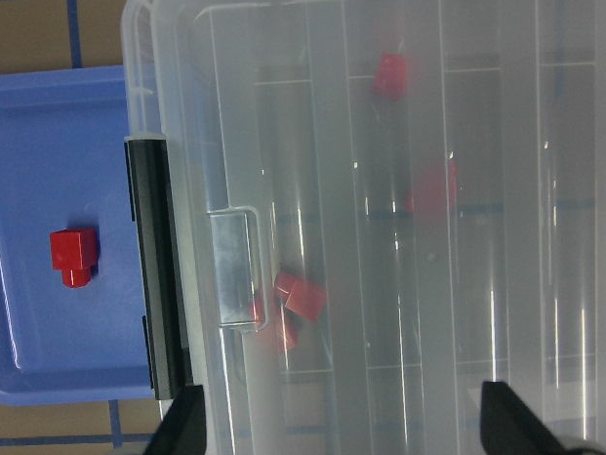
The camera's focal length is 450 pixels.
lens-to-blue tray located at <50, 141> distance: 46.2 cm
the spot at pixel <87, 369>/the spot at pixel <165, 441> farther from lens: the spot at pixel <87, 369>
the small red block located at <72, 254> range from camera: 44.6 cm
the spot at pixel <63, 115> range from camera: 45.9 cm
camera-to-spot at pixel <47, 20> distance: 45.0 cm
the spot at pixel <101, 368> z distance from camera: 48.8 cm
